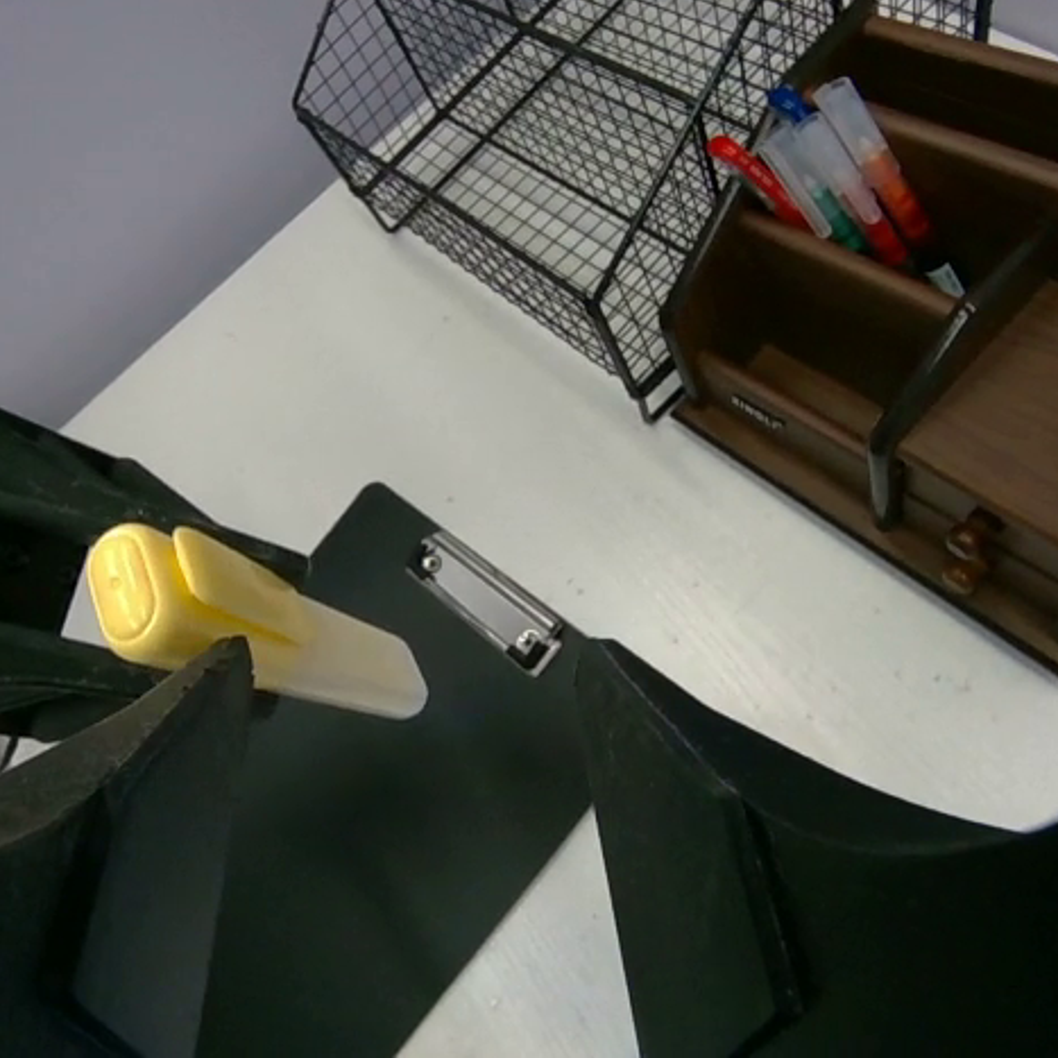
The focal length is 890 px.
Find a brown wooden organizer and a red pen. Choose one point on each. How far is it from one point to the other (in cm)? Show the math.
Brown wooden organizer: pixel (959, 433), depth ≈ 29.9 cm
Red pen: pixel (726, 150), depth ≈ 32.6 cm
Offset in the image plane ≈ 12.8 cm
Depth offset = 32.6 - 29.9 = 2.7 cm
Straight-line distance = √(offset in the image plane² + depth offset²) = √(12.8² + 2.7²) = 13.1 cm
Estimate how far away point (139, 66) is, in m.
0.57
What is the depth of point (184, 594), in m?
0.14
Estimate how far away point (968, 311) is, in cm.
28.7
